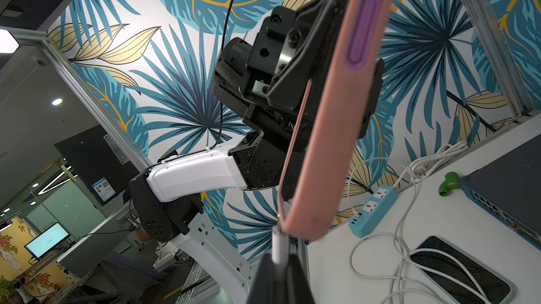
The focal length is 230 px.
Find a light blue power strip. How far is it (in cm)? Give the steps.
Position in the image: (364, 222)
Opposite edges: (354, 234), (392, 187)
Size in the image = √((392 − 354)² + (234 − 187)²) = 60 px
Actual size ≈ 16.3 cm
Depth = focal length × actual size / size in the image = 230 × 16.3 / 60 = 62.5 cm
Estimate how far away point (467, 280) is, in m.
0.387
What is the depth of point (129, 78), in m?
0.689
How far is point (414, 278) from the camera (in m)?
0.446
